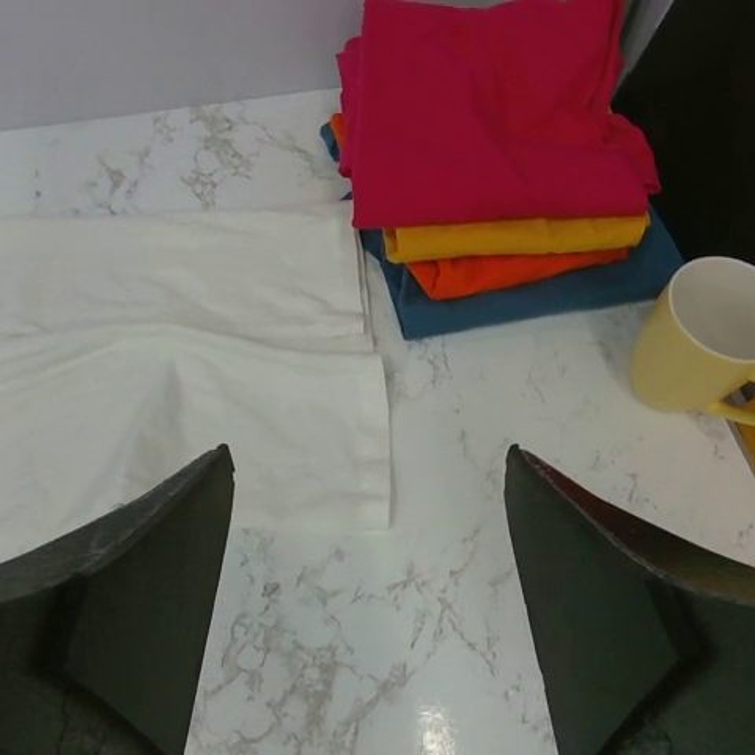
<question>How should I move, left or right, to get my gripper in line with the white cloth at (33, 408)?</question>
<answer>Left, I think.</answer>
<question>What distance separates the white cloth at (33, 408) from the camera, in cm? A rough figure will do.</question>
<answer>Roughly 45 cm from the viewpoint.</answer>
